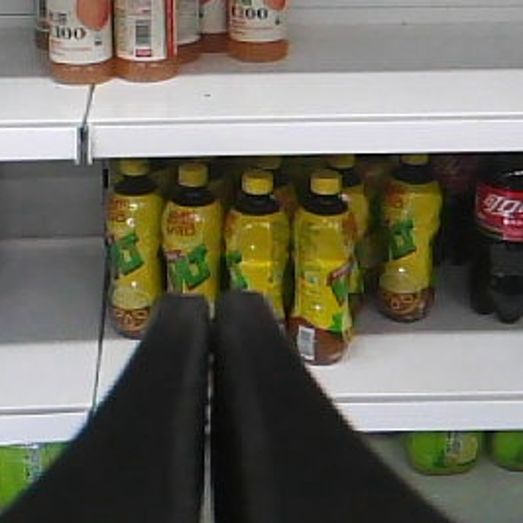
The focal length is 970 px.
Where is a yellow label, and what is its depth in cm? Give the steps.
Pixel: (321, 248)
Opposite edges: (295, 271), (350, 271)
Span in pixels = 350 − 295 = 55 px
Physical span ≈ 5.6 cm
Depth = focal length × physical span ÷ span in pixels = 970 × 5.6 ÷ 55 = 98.8 cm
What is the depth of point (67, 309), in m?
1.140
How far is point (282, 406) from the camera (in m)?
0.089
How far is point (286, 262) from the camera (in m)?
1.011
